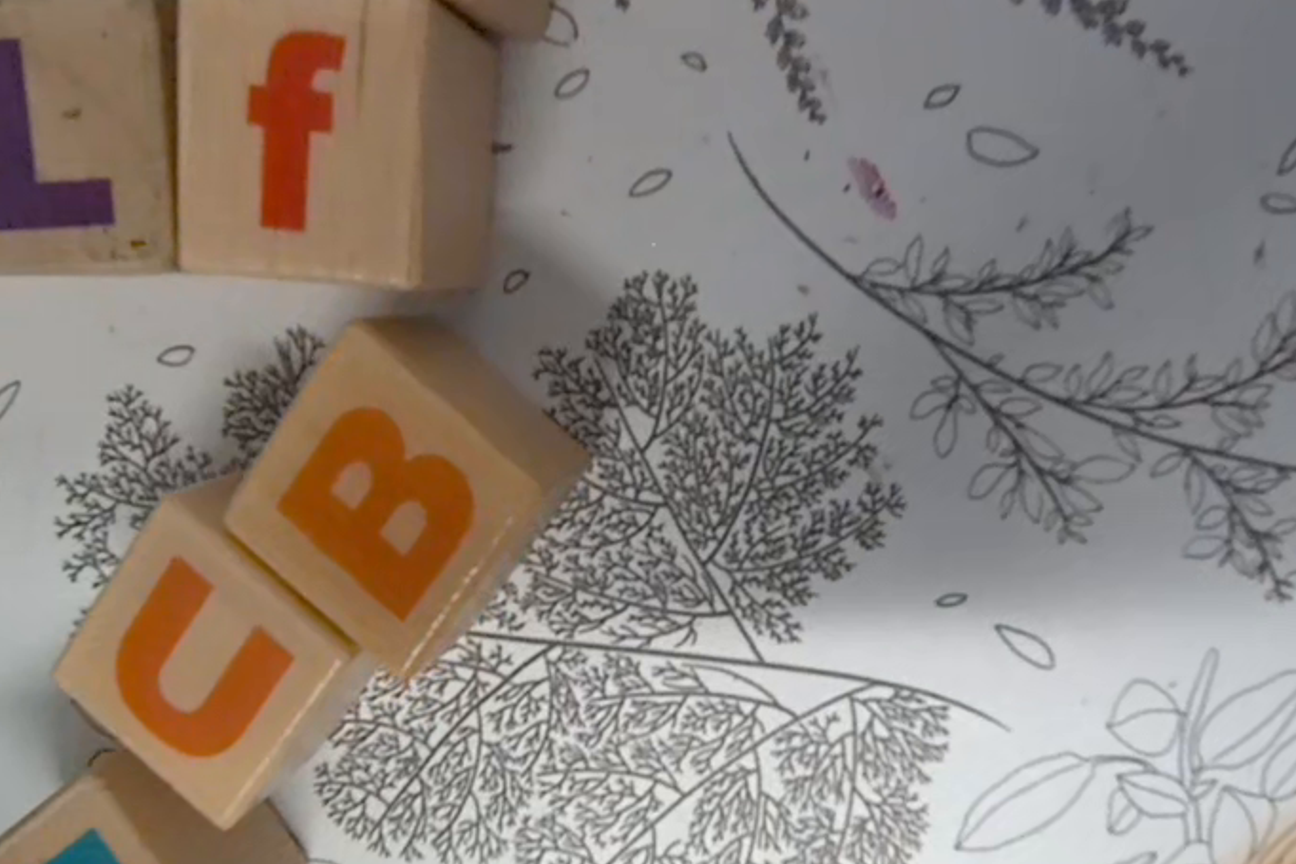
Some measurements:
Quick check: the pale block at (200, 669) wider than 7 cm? No.
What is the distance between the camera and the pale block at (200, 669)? Estimated at 15.8 cm.
